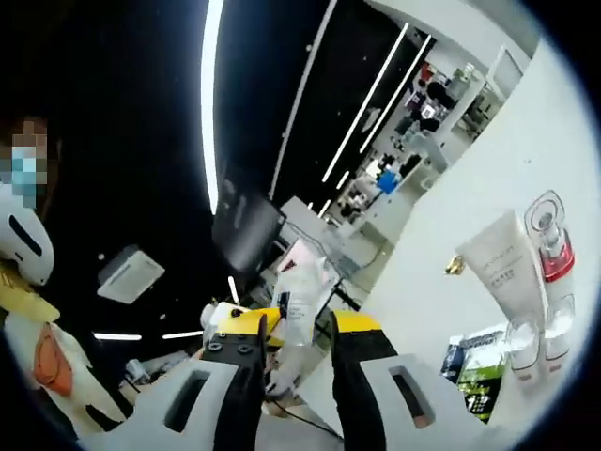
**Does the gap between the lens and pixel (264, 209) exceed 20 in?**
Yes.

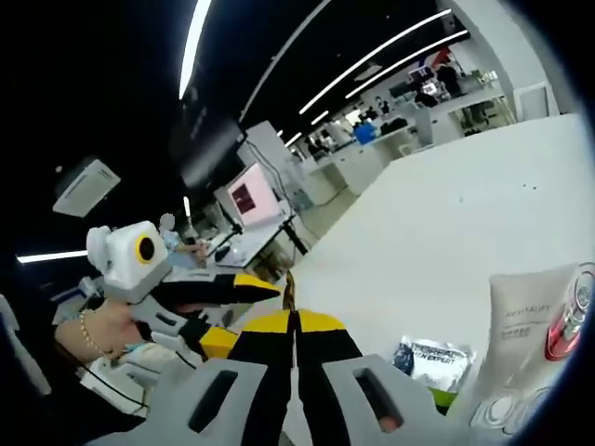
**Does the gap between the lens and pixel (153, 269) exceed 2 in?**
Yes.

